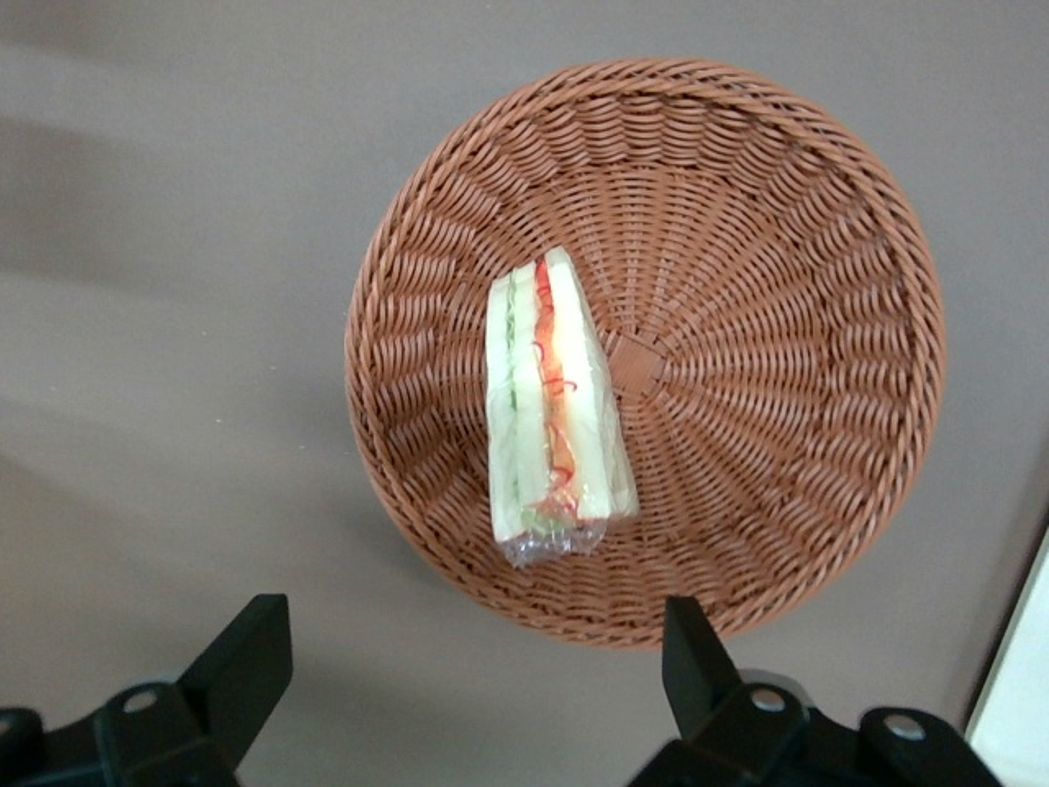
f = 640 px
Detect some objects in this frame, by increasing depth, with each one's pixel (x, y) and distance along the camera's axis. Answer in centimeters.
1. wrapped sandwich: [559, 471], 25.7 cm
2. brown wicker basket: [762, 292], 33.9 cm

